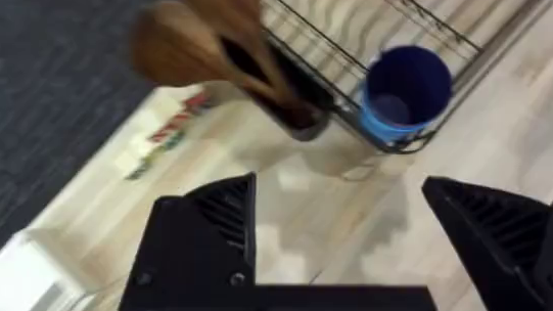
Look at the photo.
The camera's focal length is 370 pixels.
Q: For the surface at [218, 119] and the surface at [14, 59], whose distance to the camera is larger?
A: The surface at [14, 59].
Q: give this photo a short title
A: gripper over a kitchen counter
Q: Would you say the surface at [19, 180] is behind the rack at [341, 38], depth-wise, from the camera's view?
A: Yes.
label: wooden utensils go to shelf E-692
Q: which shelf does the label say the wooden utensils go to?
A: shelf E-692
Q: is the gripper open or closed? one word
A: open
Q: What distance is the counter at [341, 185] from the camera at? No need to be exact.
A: 47 centimeters.
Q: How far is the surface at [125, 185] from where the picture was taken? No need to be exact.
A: 48 centimeters.
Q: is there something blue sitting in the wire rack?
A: yes, a blue cup
